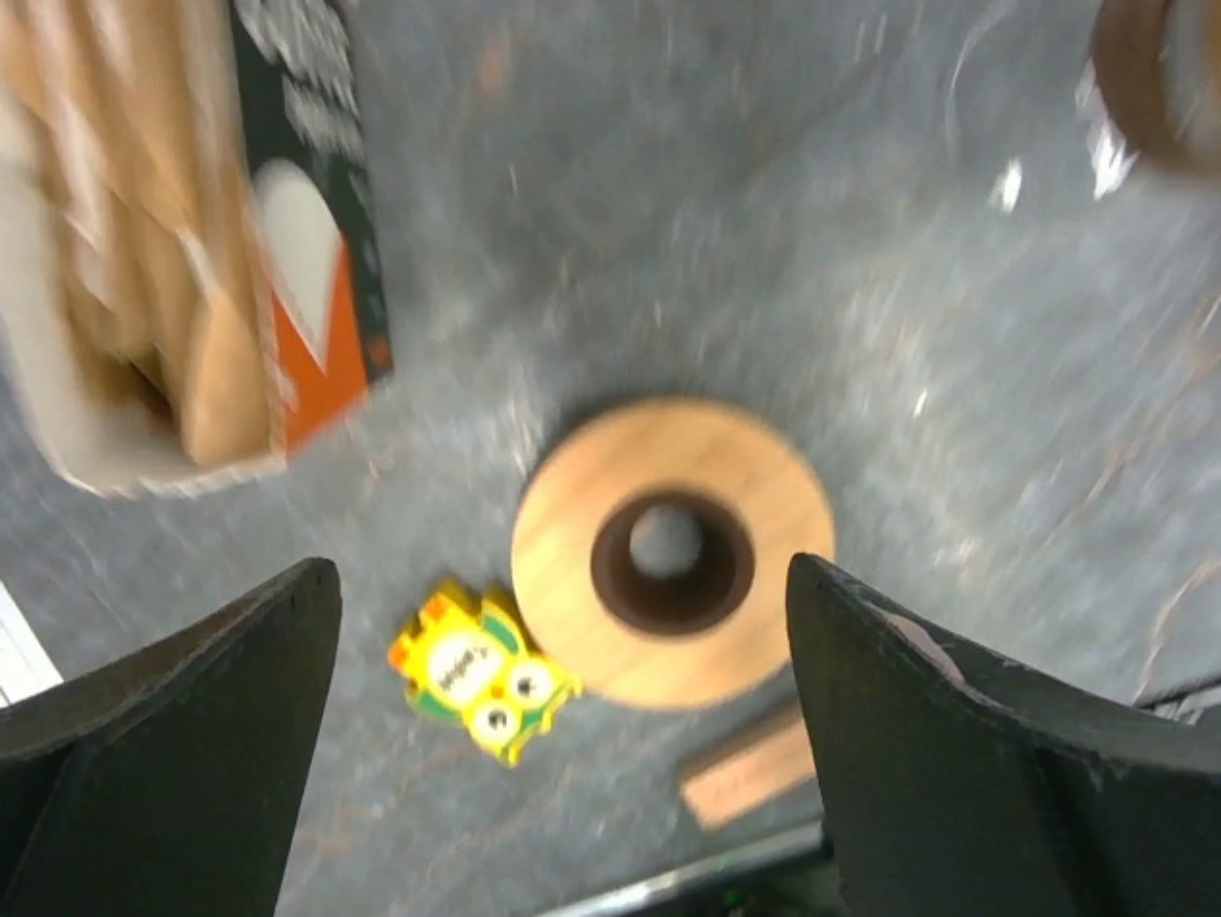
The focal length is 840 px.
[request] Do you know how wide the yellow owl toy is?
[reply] ~73 millimetres.
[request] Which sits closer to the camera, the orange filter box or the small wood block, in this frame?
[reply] The orange filter box.
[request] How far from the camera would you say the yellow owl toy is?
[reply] ~331 millimetres.
